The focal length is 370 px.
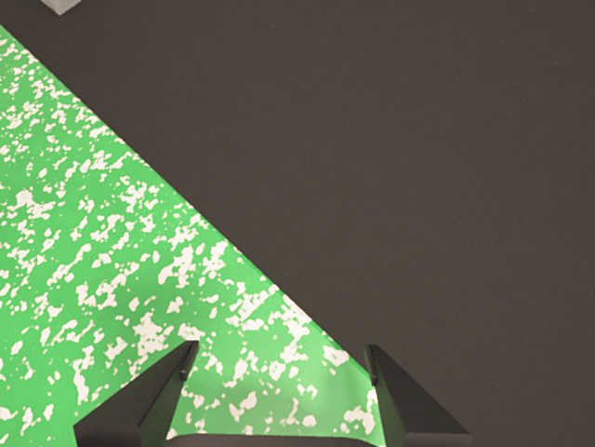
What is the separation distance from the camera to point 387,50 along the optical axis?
1501 mm

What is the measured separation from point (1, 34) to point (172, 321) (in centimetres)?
36.4

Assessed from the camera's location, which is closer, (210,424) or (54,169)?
(210,424)

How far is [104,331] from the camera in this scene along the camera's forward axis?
0.704ft

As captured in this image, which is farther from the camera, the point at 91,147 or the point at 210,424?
the point at 91,147

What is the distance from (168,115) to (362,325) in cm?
113.3

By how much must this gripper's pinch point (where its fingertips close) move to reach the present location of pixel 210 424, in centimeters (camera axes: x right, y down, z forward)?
(-3.7, 5.0, 3.4)

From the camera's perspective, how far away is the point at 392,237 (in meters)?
1.153

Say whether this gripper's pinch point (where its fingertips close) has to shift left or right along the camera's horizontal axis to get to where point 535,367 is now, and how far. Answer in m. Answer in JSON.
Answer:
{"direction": "right", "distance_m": 0.610}

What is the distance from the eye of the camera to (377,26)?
1.571 metres

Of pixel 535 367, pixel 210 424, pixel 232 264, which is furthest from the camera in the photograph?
pixel 535 367

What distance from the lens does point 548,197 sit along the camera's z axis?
1.129 meters

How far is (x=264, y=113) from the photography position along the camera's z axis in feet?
4.795

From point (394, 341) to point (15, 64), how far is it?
98.0 centimetres

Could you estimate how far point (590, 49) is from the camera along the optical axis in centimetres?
134.2

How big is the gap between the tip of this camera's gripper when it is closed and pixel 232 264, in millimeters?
81

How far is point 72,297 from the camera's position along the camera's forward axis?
0.228 m

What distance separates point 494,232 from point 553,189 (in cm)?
23.7

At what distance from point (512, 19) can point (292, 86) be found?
2.968 feet

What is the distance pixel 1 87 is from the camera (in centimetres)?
33.1

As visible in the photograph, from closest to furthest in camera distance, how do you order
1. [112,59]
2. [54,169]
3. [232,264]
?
1. [232,264]
2. [54,169]
3. [112,59]

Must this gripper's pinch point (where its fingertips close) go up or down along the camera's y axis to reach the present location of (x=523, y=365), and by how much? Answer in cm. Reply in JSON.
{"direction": "down", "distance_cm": 31.2}

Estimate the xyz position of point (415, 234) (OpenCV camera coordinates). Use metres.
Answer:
(0.362, 0.033, 1.147)

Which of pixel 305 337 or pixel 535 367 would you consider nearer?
pixel 305 337

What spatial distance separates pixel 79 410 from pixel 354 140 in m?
1.248

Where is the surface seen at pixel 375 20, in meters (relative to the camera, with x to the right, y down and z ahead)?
(0.331, -0.863, 1.588)

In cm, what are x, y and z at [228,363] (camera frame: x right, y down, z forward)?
(-3.6, 7.4, 19.6)
